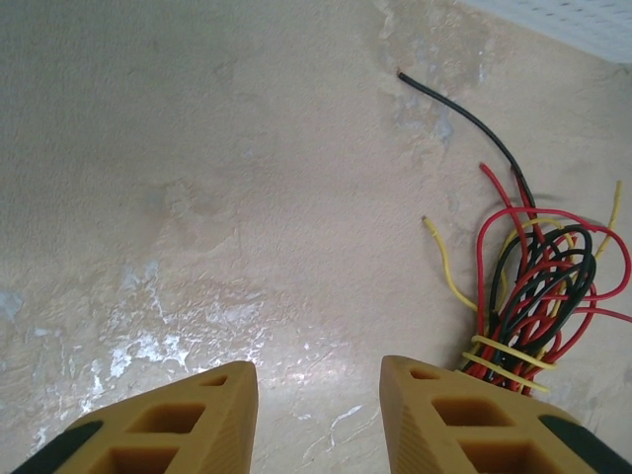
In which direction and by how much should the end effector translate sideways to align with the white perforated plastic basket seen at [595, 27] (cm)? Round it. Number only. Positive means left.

-18

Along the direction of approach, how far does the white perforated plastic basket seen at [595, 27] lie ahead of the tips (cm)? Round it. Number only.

22

